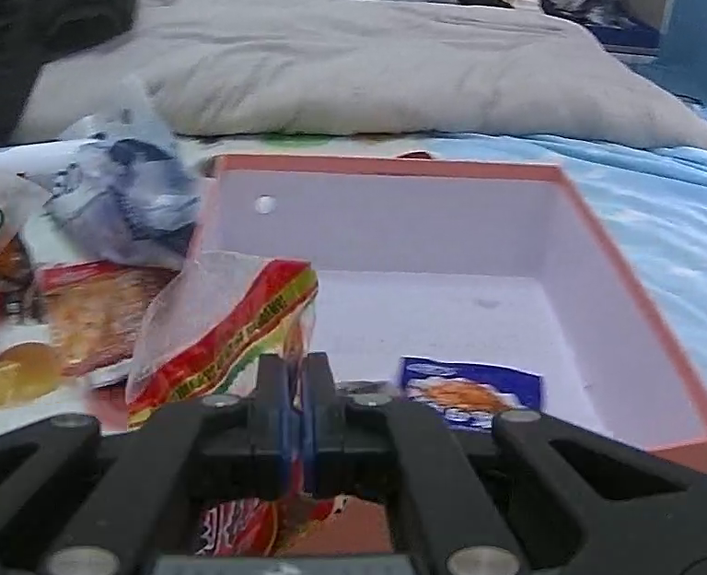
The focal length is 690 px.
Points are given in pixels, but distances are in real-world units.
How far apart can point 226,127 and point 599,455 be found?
2.630 feet

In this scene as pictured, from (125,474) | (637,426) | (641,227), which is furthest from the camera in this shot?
(641,227)

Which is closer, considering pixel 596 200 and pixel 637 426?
pixel 637 426

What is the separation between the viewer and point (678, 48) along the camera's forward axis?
1.674 meters

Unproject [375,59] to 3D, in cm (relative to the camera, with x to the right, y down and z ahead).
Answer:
(3.4, -31.9, 92.5)

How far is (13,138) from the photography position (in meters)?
0.753

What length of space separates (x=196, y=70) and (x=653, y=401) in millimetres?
672

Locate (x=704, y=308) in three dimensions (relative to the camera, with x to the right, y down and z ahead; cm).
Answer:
(34.8, 2.9, 61.4)

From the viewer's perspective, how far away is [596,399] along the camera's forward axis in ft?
1.621

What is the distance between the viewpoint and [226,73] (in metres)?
0.834

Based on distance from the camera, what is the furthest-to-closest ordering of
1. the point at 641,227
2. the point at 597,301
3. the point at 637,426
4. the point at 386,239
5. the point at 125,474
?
the point at 641,227 > the point at 386,239 > the point at 597,301 > the point at 637,426 > the point at 125,474

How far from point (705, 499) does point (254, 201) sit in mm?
541

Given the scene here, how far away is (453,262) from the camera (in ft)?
2.060

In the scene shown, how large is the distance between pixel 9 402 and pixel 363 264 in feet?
1.082

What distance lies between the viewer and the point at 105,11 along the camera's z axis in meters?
0.794

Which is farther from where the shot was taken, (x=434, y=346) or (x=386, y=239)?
(x=386, y=239)

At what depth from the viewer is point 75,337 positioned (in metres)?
0.511

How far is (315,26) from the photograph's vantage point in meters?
1.019

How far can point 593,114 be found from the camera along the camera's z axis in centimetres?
87.4

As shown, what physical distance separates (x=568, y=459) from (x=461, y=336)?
18.91 inches

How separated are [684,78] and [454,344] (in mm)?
1508

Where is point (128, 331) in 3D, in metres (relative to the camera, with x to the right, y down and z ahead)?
(-0.171, 0.036, 0.504)
